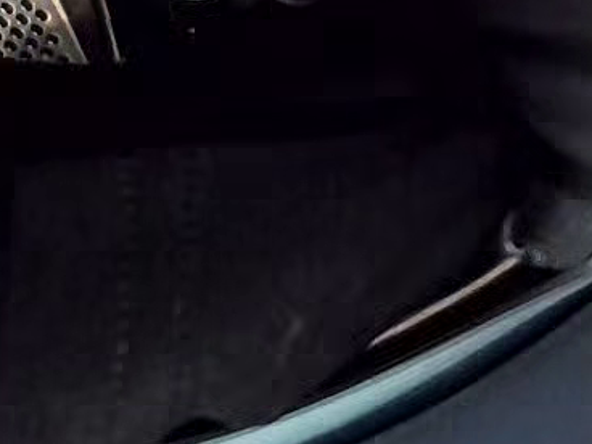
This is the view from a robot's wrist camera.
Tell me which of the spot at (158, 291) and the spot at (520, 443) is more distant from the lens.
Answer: the spot at (520, 443)
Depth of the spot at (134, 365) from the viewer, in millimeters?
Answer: roughly 59 millimetres
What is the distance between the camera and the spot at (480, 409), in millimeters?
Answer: roughly 102 millimetres
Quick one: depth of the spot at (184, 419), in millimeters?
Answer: roughly 67 millimetres
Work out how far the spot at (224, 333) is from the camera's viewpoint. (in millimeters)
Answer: roughly 64 millimetres
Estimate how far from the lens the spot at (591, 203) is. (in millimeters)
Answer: roughly 79 millimetres
